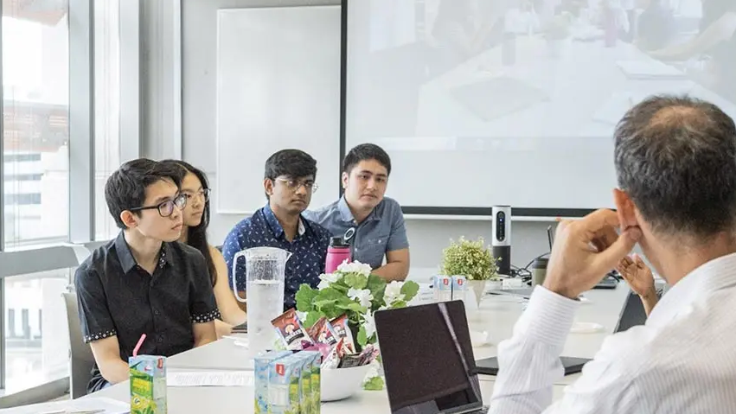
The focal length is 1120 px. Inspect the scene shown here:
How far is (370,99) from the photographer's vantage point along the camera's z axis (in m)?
6.87

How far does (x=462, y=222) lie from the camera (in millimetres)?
6924

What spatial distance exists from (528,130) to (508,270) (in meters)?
1.23

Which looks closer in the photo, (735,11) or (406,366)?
(406,366)

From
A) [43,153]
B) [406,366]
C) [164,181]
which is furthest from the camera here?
[43,153]

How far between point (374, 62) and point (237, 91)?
0.91 m

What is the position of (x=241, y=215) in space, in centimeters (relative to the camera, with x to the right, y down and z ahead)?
(-81, 6, 716)

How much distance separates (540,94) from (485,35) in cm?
48

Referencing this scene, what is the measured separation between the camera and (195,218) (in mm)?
4035

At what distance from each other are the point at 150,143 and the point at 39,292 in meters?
1.48

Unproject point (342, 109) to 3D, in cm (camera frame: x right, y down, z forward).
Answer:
(-16, -60, 686)

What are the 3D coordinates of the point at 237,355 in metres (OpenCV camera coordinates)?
(-0.38, 0.43, 3.21)

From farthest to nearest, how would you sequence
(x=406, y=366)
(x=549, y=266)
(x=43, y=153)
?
(x=43, y=153) → (x=406, y=366) → (x=549, y=266)

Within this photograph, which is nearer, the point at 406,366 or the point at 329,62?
the point at 406,366

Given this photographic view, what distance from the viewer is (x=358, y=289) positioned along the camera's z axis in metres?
2.73

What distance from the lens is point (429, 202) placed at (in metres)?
6.86

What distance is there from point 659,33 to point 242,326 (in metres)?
3.58

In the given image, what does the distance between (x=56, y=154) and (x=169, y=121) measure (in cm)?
109

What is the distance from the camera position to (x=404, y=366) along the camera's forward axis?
7.70 ft

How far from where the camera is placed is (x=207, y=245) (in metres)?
4.17

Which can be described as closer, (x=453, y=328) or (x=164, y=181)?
(x=453, y=328)

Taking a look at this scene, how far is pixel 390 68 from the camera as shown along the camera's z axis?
269 inches

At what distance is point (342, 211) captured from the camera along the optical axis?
533 centimetres
